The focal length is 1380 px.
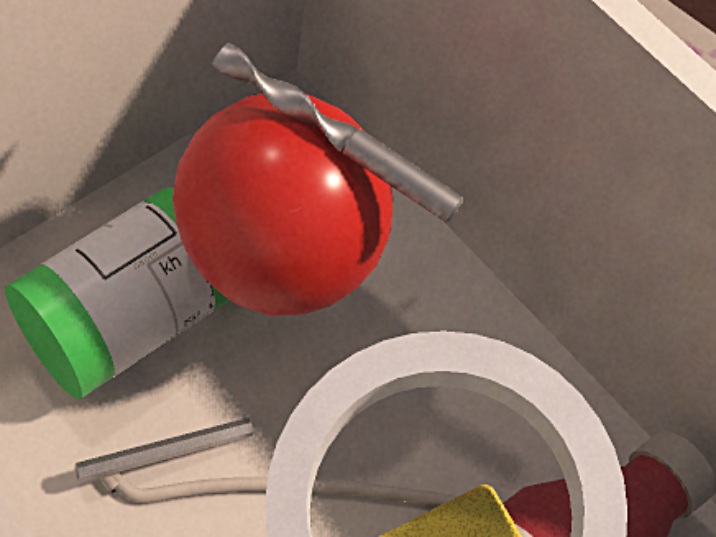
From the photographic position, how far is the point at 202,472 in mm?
526

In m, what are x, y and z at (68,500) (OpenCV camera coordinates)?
(-0.109, 0.088, 0.514)

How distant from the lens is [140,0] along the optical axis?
50.4cm

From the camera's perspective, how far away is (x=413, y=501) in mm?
527

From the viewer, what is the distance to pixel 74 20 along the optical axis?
48.5 cm

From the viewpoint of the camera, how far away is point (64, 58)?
497 millimetres

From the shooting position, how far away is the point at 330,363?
55.5 cm

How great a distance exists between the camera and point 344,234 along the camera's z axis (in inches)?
18.24

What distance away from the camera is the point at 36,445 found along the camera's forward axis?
0.523m

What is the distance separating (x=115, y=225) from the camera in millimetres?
521
